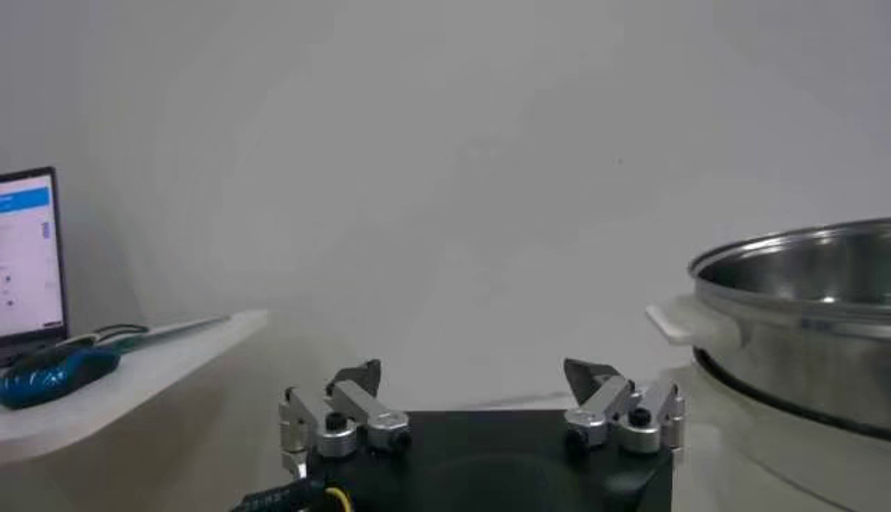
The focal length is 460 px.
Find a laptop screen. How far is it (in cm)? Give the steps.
Pixel: (28, 256)
Endpoints: (34, 169), (34, 341)
Span in the image = 341 - 169 = 172 px
True span ~ 24.6 cm
Distance from the camera = focal length * true span / span in the image = 460 * 24.6 / 172 = 65.8 cm
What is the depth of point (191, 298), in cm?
72.2
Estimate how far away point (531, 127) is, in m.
0.638
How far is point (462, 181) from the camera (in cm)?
65.7
